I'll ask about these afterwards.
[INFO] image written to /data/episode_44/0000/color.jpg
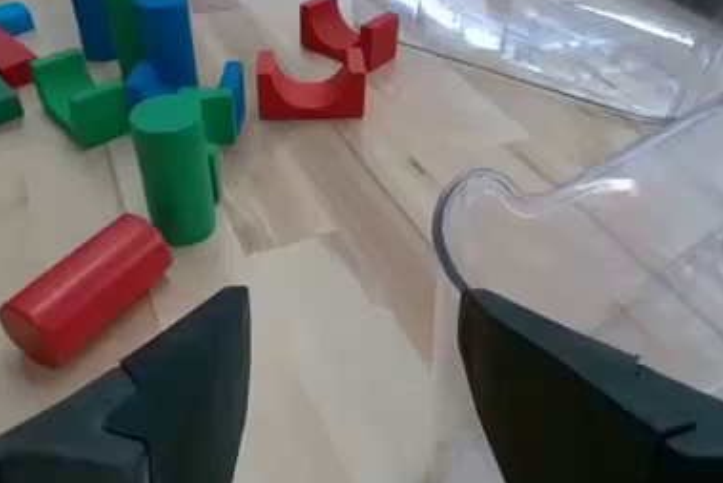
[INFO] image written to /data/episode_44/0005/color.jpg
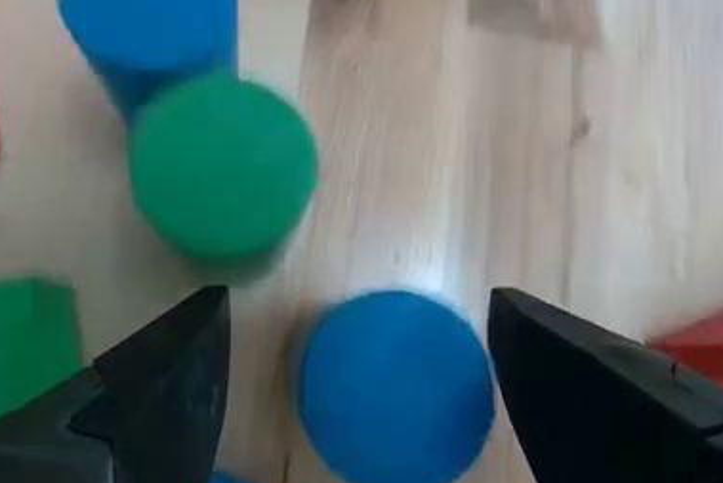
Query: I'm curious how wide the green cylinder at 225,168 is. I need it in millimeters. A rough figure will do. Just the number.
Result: 31
